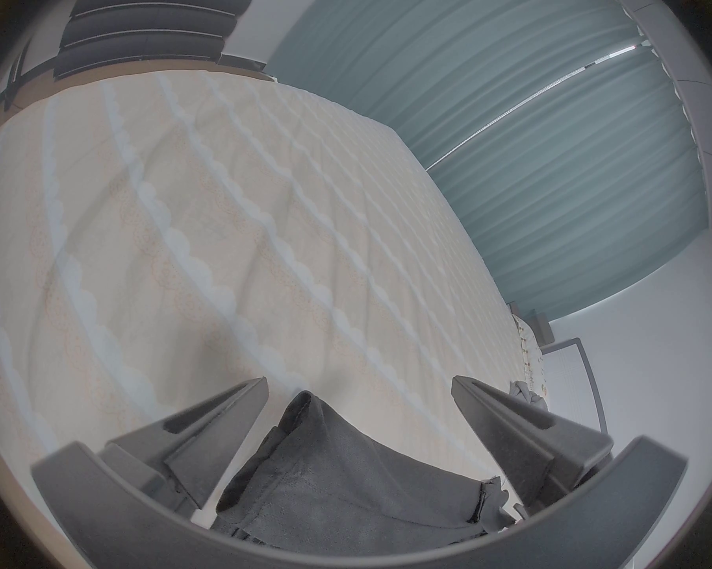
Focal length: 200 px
I want to know how far the spot at pixel (458, 276) is from the camera.
Answer:
About 54.3 centimeters.
Depth of the spot at pixel (512, 322) from the viewer?
Answer:
About 108.5 centimeters.
please estimate depth for the spot at pixel (250, 254)
Answer:
About 15.7 centimeters.
Distance of the spot at pixel (378, 280) from camera < 50 centimeters? Write 1 for yes and 0 for no.
Answer:
1
camera to the spot at pixel (466, 336) distance pls
Answer:
About 41.3 centimeters.
What's the z-distance of the spot at pixel (362, 235) from the camera?
Answer:
About 28.2 centimeters.
What distance is the spot at pixel (271, 409) from the camera at?
Answer:
About 12.1 centimeters.
